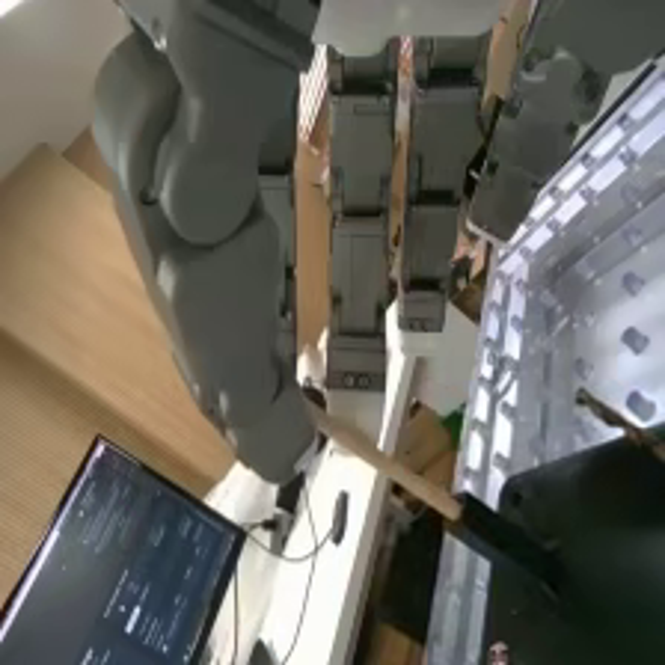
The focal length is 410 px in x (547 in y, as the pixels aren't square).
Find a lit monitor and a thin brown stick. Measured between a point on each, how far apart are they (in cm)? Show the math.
Lit monitor: at (120, 556), depth ≈ 72.8 cm
Thin brown stick: at (621, 420), depth ≈ 8.8 cm
Offset across the image ≈ 53.9 cm
Depth offset = 72.8 - 8.8 = 64.0 cm
Total distance = √(offset across the image² + depth offset²) = √(53.9² + 64.0²) = 83.7 cm
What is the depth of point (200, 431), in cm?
227.0
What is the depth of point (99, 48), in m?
2.536
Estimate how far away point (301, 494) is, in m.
0.849
